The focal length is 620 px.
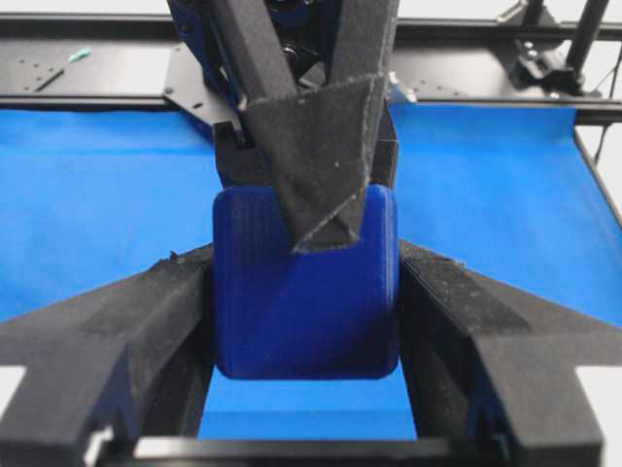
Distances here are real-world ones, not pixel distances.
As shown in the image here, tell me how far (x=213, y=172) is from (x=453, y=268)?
45.1 centimetres

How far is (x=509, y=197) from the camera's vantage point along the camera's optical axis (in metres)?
0.559

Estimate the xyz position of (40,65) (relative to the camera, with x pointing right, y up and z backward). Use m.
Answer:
(-0.287, 0.181, -0.680)

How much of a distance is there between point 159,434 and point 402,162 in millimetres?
492

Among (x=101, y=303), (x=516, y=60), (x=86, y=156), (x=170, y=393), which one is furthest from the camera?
(x=516, y=60)

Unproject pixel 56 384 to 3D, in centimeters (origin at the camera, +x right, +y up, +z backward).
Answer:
(-3.1, -2.0, -7.8)

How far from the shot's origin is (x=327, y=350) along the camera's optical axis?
0.135 metres

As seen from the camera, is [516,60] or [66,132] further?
[516,60]

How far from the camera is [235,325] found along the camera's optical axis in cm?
13.4

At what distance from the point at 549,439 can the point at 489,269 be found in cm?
44.8

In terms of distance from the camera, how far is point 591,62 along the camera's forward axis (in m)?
0.729

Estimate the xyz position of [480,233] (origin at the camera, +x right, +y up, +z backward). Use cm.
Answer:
(15.3, -0.3, -52.6)

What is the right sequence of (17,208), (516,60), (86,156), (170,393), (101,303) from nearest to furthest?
(101,303), (170,393), (17,208), (86,156), (516,60)

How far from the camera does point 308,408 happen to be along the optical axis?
408 millimetres

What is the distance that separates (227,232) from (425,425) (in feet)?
0.187

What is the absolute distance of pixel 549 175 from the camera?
1.904ft

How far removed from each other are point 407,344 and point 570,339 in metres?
0.051

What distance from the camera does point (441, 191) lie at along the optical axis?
0.561 m

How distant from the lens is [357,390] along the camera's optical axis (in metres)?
0.419

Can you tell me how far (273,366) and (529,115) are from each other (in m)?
0.545

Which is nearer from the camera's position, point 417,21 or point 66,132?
point 66,132

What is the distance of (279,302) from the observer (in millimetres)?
133

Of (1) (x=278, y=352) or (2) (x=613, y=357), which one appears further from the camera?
(1) (x=278, y=352)
